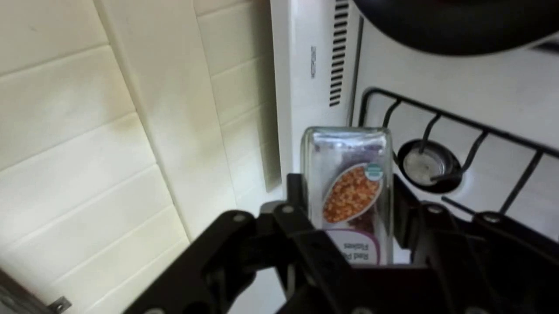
[INFO] d(the bottle at column 349, row 196, the surface at column 251, row 126): 15.9 inches
[INFO] camera depth of the bottle at column 349, row 196: 5.7 inches
[INFO] more remote of the pan at column 458, row 30 and the surface at column 411, row 165: The surface at column 411, row 165
[INFO] depth at the surface at column 119, row 177: 16.0 inches
[INFO] measured distance the pan at column 458, row 30 to the surface at column 114, row 298: 22.2 inches
[INFO] depth at the surface at column 329, row 229: 5.7 inches
